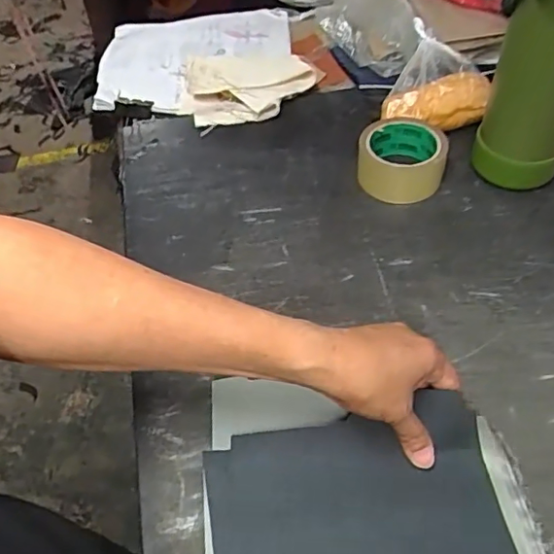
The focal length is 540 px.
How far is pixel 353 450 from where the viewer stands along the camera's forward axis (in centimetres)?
43.1

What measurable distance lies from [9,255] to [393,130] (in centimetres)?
46.9

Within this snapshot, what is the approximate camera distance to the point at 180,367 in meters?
0.359

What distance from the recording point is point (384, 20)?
805 millimetres

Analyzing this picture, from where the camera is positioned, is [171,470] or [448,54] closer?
[171,470]

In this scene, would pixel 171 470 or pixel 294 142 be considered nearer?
pixel 171 470

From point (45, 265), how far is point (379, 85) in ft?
1.840

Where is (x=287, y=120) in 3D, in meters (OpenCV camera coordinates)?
(0.014, -0.213, 0.738)

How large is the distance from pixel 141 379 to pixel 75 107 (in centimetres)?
215.3

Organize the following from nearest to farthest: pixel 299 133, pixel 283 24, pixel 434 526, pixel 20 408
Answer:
pixel 434 526, pixel 299 133, pixel 283 24, pixel 20 408

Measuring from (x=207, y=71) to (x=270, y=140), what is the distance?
0.149 metres

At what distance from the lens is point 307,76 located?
0.750 meters

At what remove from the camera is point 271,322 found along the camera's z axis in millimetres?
360

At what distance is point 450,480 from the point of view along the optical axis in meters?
0.415

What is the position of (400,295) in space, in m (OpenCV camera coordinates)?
(0.122, 0.019, 0.536)

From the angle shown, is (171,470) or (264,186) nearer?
(171,470)

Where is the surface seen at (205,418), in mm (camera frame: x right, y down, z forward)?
(-61, 120, 462)

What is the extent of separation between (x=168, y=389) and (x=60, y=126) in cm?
217.7

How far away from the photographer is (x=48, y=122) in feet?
7.781

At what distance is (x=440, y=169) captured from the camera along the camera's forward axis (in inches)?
23.33

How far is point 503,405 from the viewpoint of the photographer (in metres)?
0.452

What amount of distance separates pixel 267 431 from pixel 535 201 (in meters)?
0.401

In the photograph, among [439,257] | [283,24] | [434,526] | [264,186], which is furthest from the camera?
[283,24]
